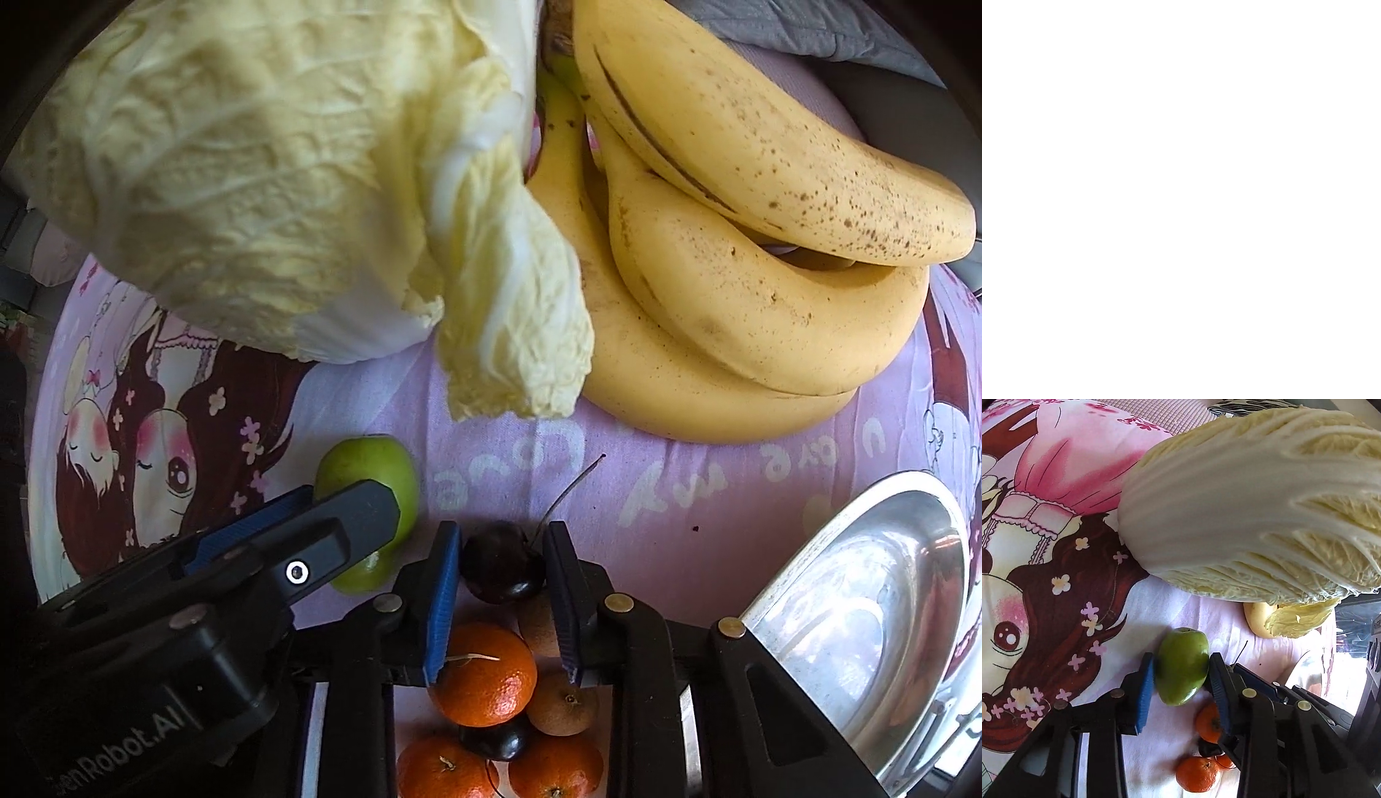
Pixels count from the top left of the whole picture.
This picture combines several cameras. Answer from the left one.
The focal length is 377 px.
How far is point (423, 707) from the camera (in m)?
0.119
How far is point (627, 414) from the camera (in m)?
0.116
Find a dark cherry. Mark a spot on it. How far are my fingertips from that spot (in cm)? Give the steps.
Where the fingertips would meet: pixel (500, 536), depth: about 12.9 cm
Dark cherry: pixel (502, 562), depth: about 11.0 cm
Ahead = object depth - fingertip depth = 11.0 - 12.9 = -1.9 cm
Right of the fingertips: about 0.0 cm
Down from the fingertips: about 0.3 cm
Straight-line distance = sqrt(ahead^2 + right^2 + down^2) = sqrt((-1.9)^2 + 0.0^2 + 0.3^2) = 1.9 cm
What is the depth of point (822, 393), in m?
0.082
